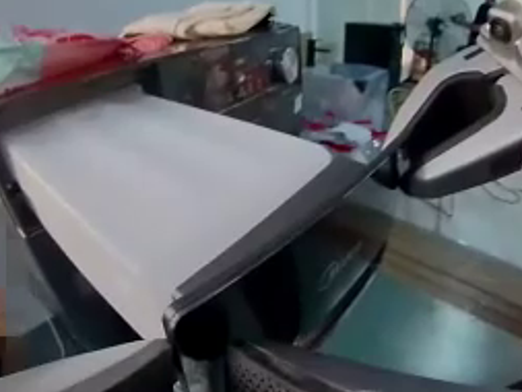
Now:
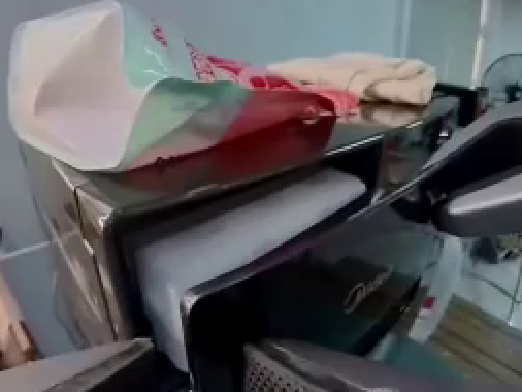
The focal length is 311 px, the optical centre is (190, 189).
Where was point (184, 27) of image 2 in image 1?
[87, 2]
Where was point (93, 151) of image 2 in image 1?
out of view
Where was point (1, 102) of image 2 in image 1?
out of view
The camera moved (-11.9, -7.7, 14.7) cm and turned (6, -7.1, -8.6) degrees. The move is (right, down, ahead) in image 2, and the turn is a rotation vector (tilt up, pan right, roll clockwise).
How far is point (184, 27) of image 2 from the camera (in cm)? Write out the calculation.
In image 1: (87, 2)
Lens distortion: too large to triangulate
Estimated depth ≈ 89.4 cm
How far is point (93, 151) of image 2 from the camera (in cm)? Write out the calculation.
In image 1: out of view, so can't triangulate
Estimated depth ≈ 14.8 cm
